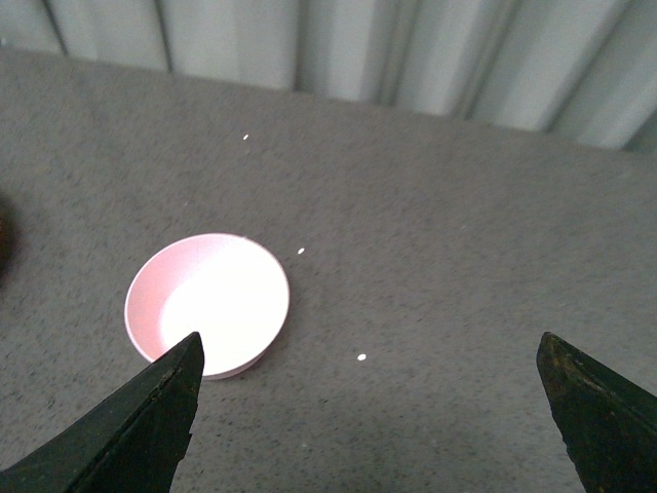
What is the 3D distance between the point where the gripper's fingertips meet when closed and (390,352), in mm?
255

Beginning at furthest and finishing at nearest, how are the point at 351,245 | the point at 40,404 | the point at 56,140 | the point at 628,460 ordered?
the point at 56,140, the point at 351,245, the point at 40,404, the point at 628,460

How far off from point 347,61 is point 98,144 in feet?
1.048

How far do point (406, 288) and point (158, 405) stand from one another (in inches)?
12.73

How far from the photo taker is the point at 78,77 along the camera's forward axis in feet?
1.722

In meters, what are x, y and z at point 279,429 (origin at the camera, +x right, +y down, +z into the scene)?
(-0.036, 0.131, 0.299)

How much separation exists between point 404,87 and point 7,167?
19.35 inches

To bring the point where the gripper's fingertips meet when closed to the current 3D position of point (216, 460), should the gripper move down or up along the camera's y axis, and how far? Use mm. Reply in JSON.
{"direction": "down", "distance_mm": 124}

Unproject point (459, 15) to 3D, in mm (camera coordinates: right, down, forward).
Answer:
(153, -277, 477)

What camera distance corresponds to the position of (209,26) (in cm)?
50.0

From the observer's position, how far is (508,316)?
37.7 centimetres

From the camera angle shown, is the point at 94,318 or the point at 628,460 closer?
the point at 628,460

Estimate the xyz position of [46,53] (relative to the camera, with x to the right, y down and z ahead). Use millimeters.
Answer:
(-382, -267, 548)

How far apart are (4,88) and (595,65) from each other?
74.9 cm

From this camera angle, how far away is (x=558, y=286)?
1.333ft

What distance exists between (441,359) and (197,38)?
480 millimetres

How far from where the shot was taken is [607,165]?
1.765 ft

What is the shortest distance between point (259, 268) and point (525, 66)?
17.39 inches

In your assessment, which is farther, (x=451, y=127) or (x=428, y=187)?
(x=451, y=127)

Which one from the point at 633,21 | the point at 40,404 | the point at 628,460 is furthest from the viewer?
the point at 633,21

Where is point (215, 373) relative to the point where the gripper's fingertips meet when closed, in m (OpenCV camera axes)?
(-0.086, 0.061, 0.178)

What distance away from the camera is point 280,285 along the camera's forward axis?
0.326 metres

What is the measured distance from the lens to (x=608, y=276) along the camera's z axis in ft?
1.383

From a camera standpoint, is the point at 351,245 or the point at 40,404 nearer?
the point at 40,404

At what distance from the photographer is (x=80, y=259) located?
0.365 meters

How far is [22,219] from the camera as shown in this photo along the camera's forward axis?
15.16 inches

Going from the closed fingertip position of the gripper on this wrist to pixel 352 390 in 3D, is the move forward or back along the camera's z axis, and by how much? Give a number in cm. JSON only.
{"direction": "forward", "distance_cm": 22.1}
